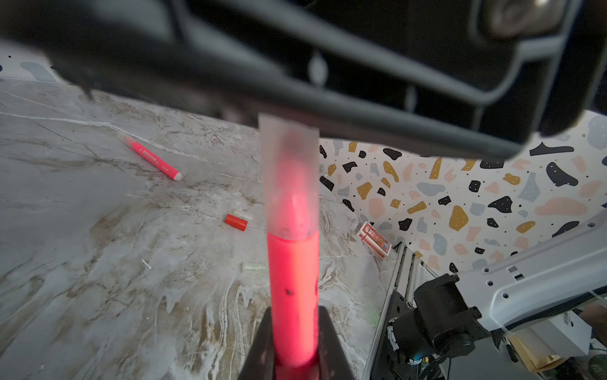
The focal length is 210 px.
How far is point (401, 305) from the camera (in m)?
0.451
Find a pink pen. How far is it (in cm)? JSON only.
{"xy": [167, 169], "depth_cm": 37.7}
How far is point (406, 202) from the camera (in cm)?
61.9
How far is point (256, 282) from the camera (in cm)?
33.2
